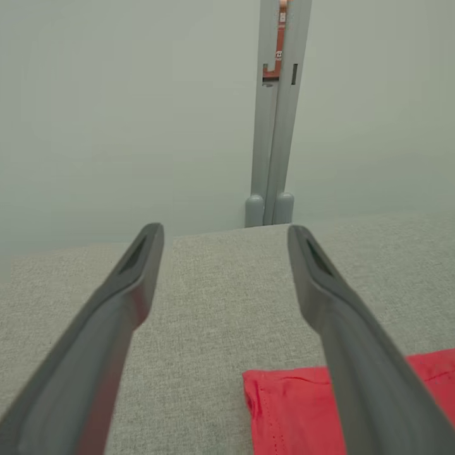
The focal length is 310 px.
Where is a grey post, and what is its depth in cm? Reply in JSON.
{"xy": [277, 113], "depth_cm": 57.5}
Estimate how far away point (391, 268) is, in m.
0.31
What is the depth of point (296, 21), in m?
0.49
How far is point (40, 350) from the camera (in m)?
0.24
